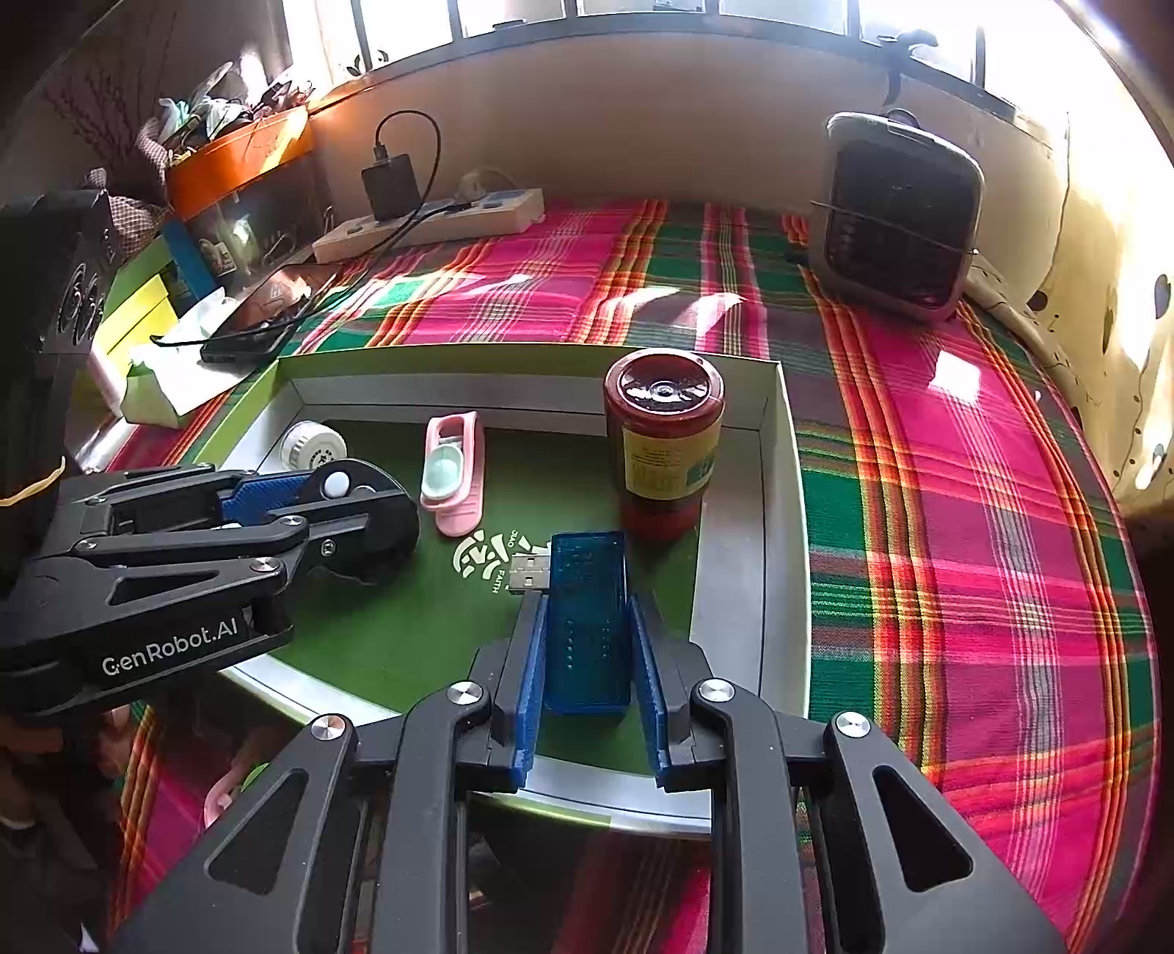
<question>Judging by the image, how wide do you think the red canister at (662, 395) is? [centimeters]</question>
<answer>Approx. 2.8 centimetres.</answer>
